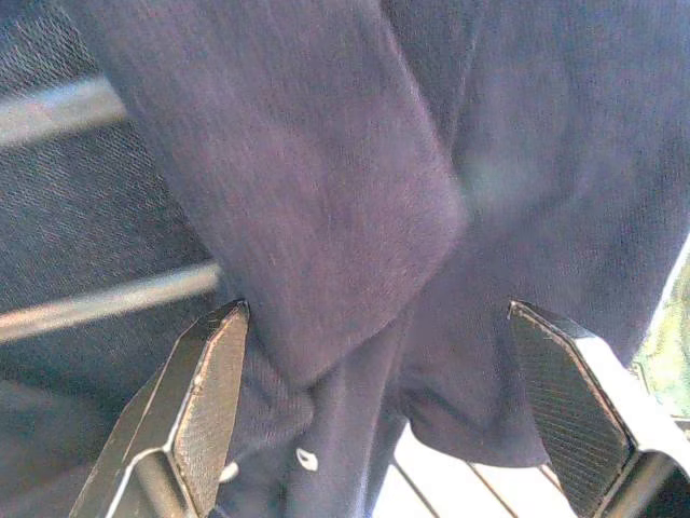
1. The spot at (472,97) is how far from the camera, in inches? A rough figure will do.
Estimated at 4 inches.
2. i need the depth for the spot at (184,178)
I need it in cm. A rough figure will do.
It's roughly 9 centimeters from the lens.
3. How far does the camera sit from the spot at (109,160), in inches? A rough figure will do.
Looks like 4 inches.
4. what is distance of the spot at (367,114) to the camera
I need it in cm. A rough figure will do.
Approximately 9 centimeters.
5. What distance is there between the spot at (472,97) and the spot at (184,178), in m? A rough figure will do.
Around 0.07 meters.
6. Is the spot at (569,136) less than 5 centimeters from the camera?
no
